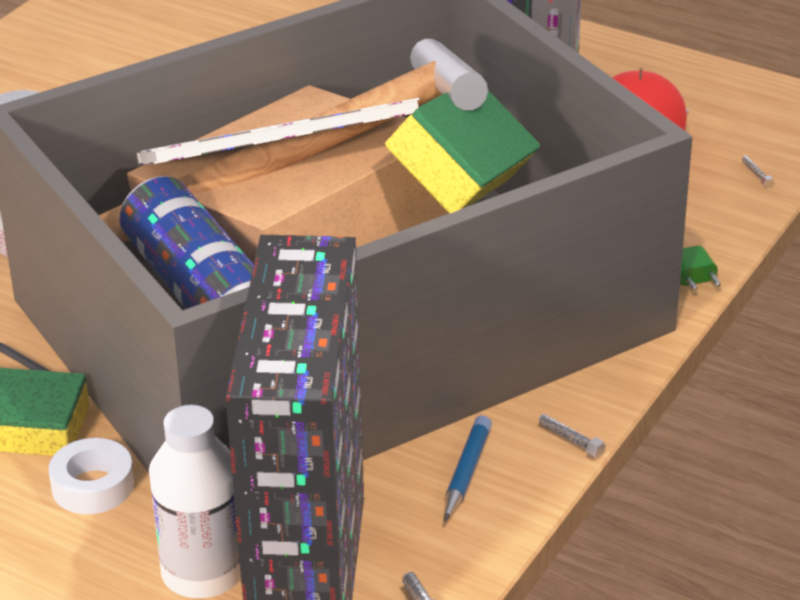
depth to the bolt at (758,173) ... 1.7 m
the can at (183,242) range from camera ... 1.4 m
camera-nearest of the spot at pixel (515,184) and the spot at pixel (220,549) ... the spot at pixel (220,549)
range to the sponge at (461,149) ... 1.4 m
